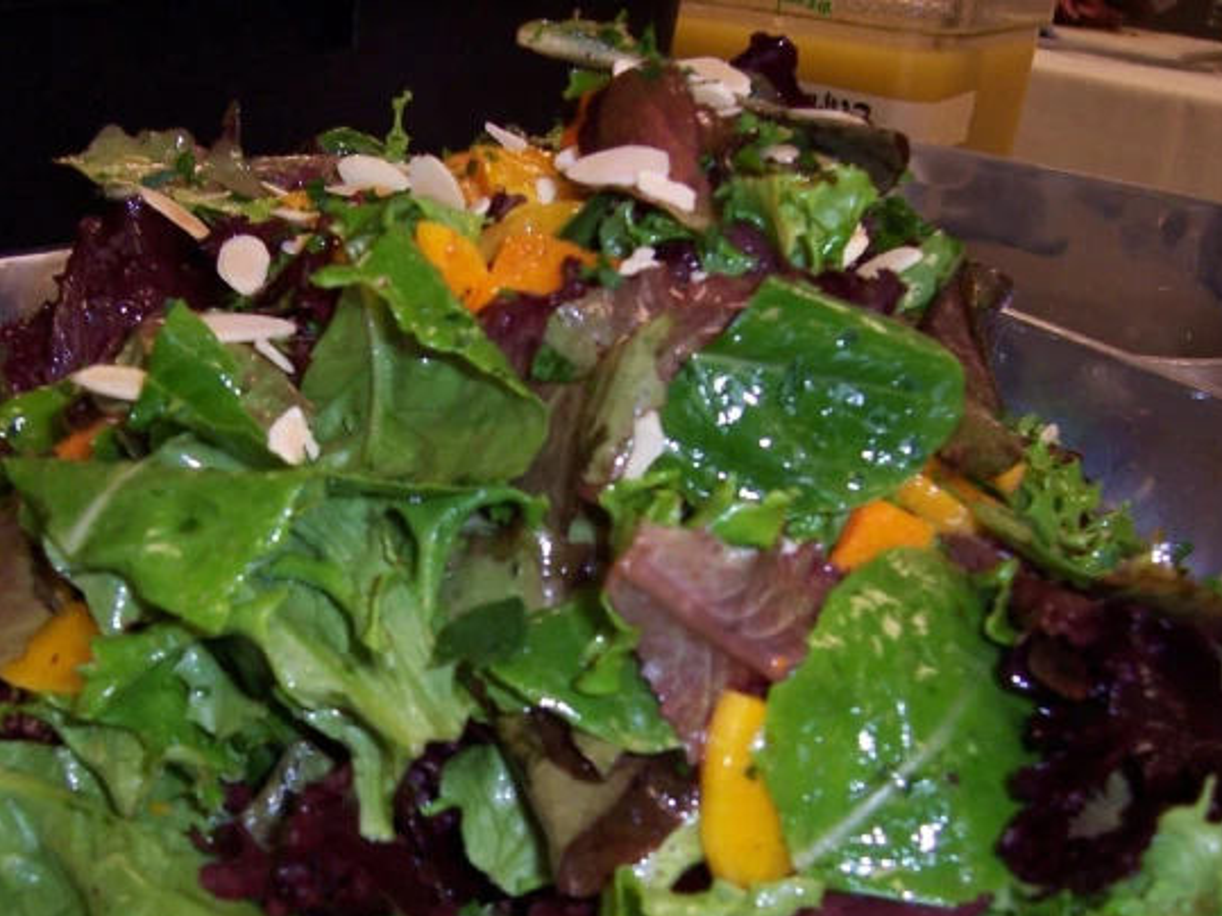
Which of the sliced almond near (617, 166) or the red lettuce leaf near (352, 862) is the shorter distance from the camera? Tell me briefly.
The red lettuce leaf is closer to the camera.
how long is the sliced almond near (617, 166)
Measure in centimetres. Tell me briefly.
Around 2.3 cm, longest side.
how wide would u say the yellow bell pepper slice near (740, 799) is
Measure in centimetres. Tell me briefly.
That'd be about 1.4 cm.
